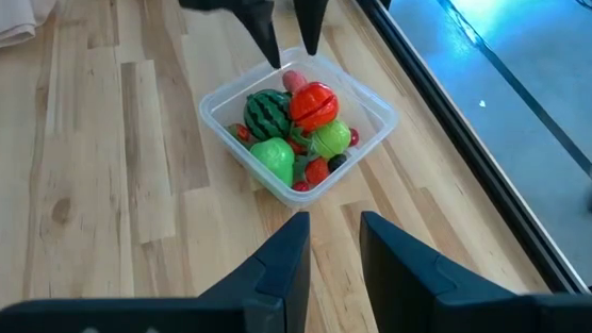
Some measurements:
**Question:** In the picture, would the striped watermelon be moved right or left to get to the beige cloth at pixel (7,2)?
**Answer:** Left.

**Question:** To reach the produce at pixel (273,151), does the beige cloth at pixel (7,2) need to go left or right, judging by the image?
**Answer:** Right.

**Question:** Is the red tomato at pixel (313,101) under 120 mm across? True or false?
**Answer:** True.

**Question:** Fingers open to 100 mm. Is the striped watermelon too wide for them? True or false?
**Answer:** False.

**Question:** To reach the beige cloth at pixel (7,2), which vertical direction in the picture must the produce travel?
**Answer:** Up.

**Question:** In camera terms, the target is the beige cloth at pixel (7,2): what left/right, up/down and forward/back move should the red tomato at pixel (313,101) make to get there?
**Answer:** Left: 414 mm / up: 154 mm / forward: 91 mm.

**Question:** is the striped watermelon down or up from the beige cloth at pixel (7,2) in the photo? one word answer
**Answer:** Down.

